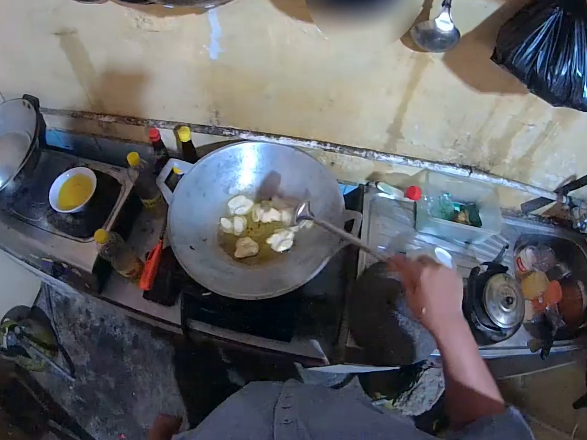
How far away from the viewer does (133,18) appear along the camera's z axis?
21.40 inches

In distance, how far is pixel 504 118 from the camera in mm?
624

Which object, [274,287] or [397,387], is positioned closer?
[274,287]

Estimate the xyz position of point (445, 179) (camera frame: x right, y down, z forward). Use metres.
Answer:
(0.403, -0.097, 0.792)

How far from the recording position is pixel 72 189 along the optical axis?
75.6cm

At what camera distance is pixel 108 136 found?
0.893m

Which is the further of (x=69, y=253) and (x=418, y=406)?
(x=418, y=406)

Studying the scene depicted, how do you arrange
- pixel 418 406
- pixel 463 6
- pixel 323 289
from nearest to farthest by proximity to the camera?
pixel 463 6, pixel 323 289, pixel 418 406

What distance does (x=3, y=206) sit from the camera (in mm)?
716

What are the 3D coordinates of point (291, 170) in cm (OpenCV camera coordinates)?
(-0.4, -12.2, 80.0)

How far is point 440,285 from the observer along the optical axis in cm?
41.0

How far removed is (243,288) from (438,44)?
0.632m

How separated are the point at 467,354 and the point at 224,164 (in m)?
0.679

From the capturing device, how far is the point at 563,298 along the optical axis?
78.4 centimetres

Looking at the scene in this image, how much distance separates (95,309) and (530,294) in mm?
1799

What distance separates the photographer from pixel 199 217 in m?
0.745

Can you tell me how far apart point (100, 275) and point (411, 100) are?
896mm

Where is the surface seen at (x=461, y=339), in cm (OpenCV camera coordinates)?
(22.4, 16.3, 37.2)

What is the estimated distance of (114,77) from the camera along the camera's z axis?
715mm

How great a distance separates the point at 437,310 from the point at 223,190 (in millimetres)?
602

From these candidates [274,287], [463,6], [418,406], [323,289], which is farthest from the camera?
[418,406]

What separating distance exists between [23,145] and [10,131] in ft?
0.334
